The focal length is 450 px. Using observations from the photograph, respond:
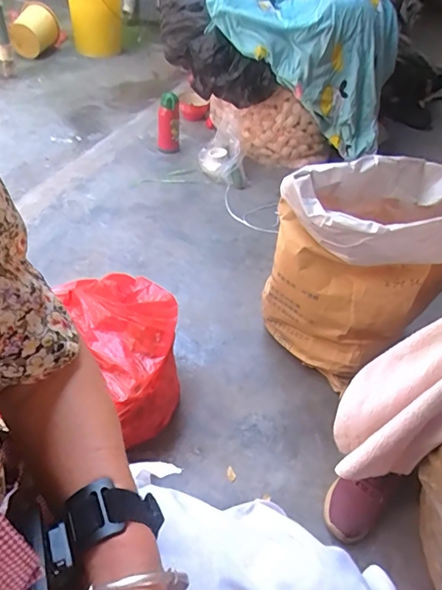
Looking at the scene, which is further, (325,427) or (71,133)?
(71,133)

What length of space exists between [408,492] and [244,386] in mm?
387

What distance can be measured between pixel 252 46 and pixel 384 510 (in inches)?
47.53

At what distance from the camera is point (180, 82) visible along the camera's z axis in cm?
207.3

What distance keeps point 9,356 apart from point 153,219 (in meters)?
1.145

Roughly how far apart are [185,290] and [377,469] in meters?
0.652

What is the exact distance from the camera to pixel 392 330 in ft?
3.164

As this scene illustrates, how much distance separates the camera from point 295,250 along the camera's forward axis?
0.876m

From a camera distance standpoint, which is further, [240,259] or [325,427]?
[240,259]

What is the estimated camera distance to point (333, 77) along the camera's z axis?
1.342 meters

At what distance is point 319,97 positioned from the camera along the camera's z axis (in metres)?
1.399

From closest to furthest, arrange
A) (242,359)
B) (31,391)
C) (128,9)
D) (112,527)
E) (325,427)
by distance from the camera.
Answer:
(112,527), (31,391), (325,427), (242,359), (128,9)

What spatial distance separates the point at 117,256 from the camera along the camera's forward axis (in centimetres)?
127.0

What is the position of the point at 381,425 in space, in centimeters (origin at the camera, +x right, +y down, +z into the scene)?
(25.4, 20.8, 71.3)

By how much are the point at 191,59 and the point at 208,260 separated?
0.630 metres

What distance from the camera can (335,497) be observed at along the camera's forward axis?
828mm

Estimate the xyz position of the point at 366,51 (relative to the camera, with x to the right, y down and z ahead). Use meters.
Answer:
(0.407, -0.679, 1.321)

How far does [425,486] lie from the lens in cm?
73.8

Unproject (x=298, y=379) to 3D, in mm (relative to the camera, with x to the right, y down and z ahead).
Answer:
(180, 198, 1052)

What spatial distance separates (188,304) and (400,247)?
0.565 metres

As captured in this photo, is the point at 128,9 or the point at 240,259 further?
the point at 128,9

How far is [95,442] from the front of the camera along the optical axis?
0.292 m

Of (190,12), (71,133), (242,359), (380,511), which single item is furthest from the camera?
(71,133)
